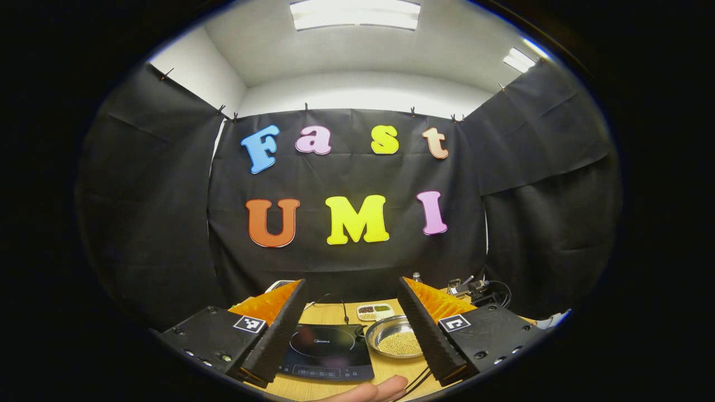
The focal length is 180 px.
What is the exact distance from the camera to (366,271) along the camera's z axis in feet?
2.899

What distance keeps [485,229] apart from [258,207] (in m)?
1.371

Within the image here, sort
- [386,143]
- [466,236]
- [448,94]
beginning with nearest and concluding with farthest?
1. [466,236]
2. [386,143]
3. [448,94]

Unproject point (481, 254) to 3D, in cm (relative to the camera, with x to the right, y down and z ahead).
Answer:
(78.1, 35.6, 86.1)

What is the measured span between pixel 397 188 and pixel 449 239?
46.5cm

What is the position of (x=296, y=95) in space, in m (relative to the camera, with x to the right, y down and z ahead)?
(-0.602, -1.262, 1.436)

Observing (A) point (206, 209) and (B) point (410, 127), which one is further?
(B) point (410, 127)

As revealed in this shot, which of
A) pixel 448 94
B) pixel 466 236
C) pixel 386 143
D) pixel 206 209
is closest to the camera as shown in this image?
pixel 206 209

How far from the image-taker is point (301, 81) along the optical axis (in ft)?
4.894

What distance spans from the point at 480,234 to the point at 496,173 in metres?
0.462

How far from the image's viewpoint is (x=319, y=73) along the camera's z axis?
152.3 centimetres

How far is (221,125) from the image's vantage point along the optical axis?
0.908 metres

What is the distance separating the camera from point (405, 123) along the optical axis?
1113 mm

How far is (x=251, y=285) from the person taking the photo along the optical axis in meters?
0.771

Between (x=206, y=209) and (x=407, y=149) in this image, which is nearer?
(x=206, y=209)

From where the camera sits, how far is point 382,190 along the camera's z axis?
100.6 cm

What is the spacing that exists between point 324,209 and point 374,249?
366 mm

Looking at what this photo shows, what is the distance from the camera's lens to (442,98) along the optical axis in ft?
4.600

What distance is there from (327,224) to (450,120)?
50.13 inches

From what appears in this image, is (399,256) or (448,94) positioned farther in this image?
(448,94)

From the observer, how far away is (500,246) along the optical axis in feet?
2.602

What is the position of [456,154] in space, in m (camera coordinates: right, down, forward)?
(0.699, -0.381, 1.045)

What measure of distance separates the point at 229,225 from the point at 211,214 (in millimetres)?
150
